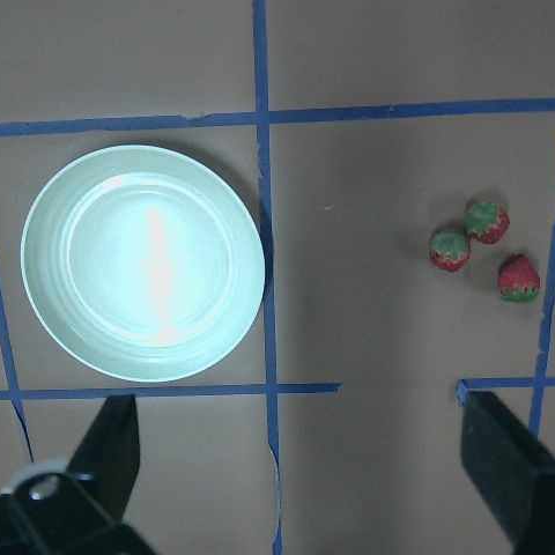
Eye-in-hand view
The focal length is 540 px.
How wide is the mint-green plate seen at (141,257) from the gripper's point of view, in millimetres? 197
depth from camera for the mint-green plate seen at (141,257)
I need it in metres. 0.455
